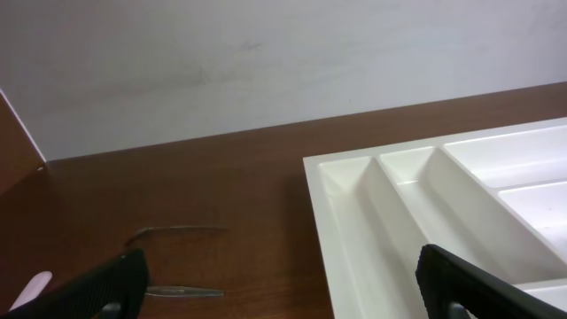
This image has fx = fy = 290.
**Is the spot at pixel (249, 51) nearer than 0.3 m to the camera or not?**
nope

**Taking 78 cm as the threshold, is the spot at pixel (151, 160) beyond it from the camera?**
nope

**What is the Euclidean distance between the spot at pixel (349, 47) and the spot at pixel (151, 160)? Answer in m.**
Roughly 0.441 m in a straight line.

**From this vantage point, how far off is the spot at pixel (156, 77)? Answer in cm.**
About 56.0 cm from the camera.

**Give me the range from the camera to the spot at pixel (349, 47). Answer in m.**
0.547 m from the camera.

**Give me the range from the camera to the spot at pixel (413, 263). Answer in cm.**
Roughly 26.9 cm.

